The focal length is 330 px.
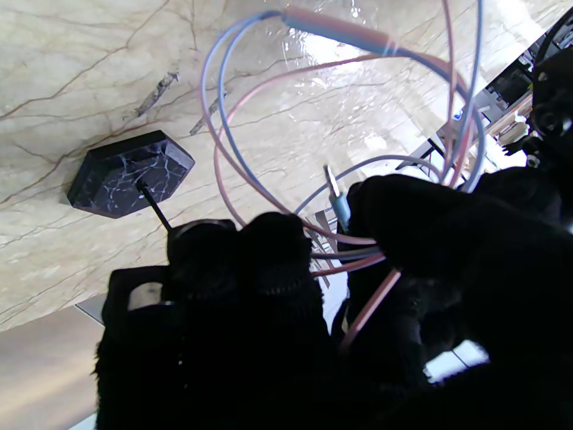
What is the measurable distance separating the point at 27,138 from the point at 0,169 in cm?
2.8

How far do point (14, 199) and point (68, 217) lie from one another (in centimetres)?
5.0

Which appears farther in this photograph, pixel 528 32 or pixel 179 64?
pixel 528 32

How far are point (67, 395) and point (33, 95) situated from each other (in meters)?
0.38

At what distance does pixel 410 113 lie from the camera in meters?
0.59

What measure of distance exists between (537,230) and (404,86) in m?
0.47

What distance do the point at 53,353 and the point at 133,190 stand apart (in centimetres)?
28.6

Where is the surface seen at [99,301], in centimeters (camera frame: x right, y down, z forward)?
(-25.6, 12.0, 45.3)

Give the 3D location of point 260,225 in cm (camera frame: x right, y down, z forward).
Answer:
(-0.8, 0.3, 9.8)

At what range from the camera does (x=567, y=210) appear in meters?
0.18

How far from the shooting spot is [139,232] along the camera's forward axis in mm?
365

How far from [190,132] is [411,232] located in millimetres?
238

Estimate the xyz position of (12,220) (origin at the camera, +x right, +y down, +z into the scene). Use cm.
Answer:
(-19.8, 0.4, 23.7)

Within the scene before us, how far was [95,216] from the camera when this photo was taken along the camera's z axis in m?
0.29

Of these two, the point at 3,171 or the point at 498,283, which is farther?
the point at 3,171

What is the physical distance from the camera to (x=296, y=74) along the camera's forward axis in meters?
0.29

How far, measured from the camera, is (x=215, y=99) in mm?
259

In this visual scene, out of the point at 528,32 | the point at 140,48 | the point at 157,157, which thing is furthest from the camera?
the point at 528,32

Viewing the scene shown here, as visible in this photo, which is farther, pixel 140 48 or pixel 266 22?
pixel 266 22

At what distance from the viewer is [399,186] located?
3.37 inches

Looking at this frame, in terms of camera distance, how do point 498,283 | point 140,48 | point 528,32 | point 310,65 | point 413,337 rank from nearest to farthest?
point 498,283 < point 413,337 < point 140,48 < point 310,65 < point 528,32

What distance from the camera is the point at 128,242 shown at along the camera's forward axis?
36.8 centimetres

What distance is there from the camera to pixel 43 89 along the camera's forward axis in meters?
0.17
